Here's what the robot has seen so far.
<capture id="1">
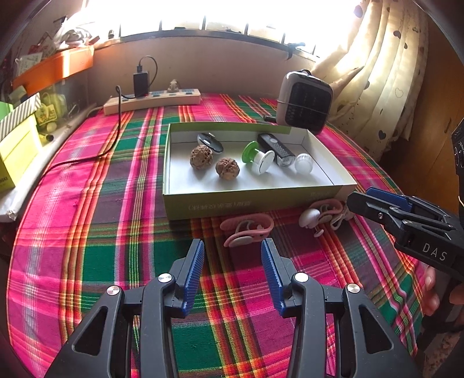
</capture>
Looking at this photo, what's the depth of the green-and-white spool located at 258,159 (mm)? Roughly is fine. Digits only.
220
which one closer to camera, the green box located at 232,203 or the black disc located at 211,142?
green box
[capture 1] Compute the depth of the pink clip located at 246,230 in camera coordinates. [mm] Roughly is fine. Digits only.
156
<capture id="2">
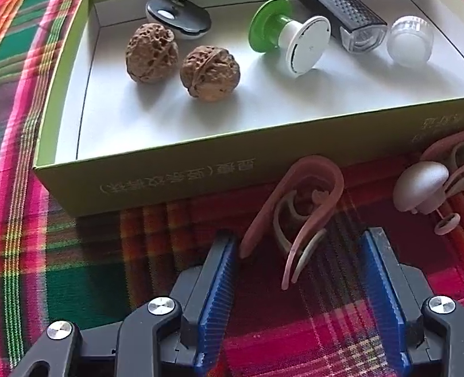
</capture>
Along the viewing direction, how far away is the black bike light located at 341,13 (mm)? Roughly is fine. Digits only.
174
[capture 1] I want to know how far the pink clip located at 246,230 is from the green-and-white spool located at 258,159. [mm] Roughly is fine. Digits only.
102
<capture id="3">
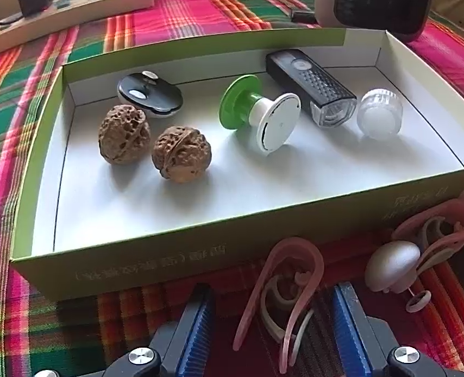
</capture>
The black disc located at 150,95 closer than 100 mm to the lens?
No.
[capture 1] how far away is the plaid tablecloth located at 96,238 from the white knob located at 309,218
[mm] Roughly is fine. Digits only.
214
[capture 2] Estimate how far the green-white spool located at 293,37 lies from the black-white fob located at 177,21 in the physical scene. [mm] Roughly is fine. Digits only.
68
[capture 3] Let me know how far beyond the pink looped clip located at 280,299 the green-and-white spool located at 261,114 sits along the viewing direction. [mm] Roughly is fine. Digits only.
45
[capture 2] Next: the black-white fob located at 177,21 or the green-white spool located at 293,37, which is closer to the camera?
green-white spool
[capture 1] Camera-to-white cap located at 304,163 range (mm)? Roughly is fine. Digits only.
233
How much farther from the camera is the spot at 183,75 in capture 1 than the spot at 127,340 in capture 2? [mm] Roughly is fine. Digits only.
387
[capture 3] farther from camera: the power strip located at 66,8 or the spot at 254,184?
power strip located at 66,8
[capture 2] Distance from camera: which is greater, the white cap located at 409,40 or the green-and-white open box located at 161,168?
white cap
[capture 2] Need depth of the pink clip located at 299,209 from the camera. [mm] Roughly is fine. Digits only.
131
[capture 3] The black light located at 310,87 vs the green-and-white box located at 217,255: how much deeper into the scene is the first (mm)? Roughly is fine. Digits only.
60
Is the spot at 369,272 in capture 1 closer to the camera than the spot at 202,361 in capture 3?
No.
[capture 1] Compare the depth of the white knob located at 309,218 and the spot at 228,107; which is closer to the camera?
white knob located at 309,218
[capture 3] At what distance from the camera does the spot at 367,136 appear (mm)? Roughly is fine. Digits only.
188
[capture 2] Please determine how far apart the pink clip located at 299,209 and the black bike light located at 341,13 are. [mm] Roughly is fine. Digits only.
120
